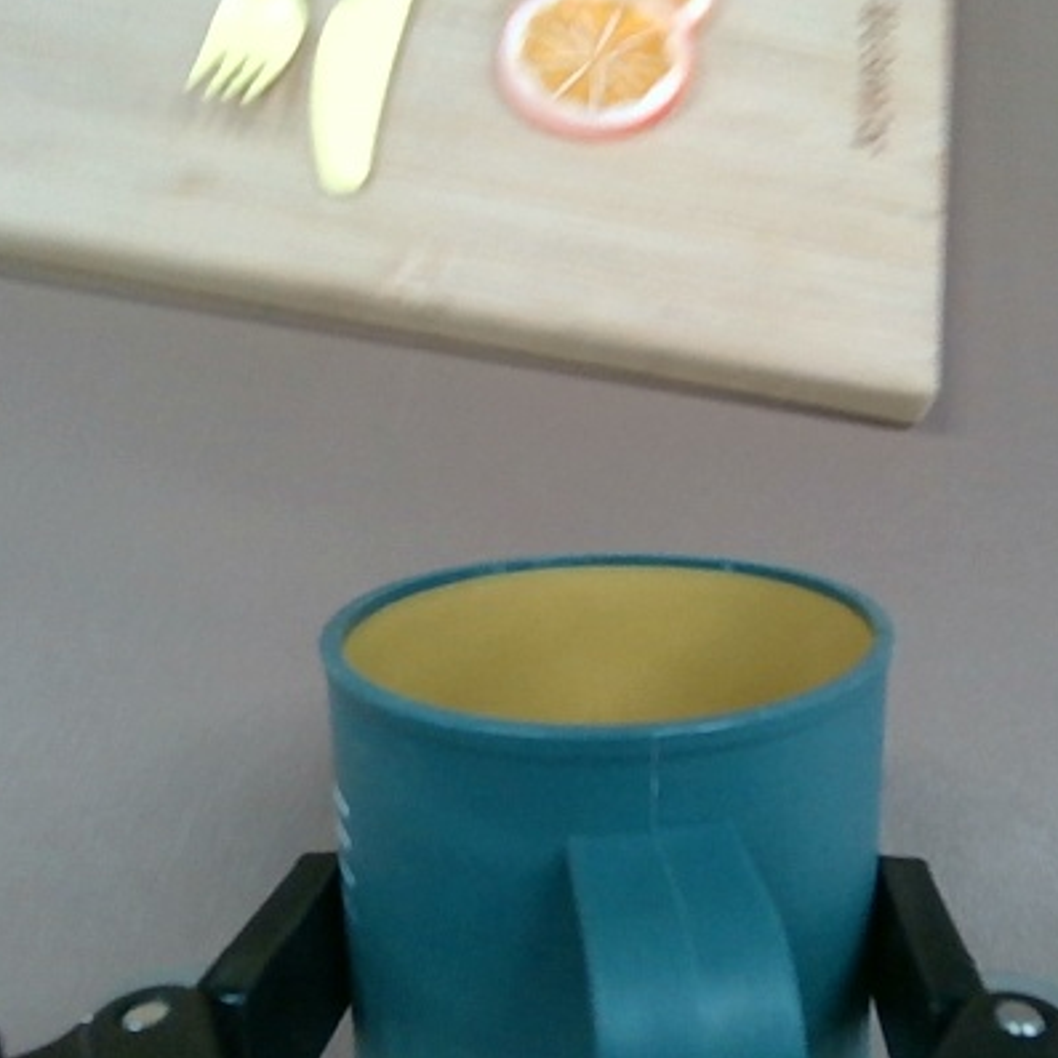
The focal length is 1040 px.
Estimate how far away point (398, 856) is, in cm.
11.6
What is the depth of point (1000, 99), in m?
0.349
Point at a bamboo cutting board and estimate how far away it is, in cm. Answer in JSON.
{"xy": [742, 249], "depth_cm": 28.9}
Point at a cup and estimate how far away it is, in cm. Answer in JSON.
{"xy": [611, 758], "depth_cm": 10.7}
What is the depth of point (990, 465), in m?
0.284
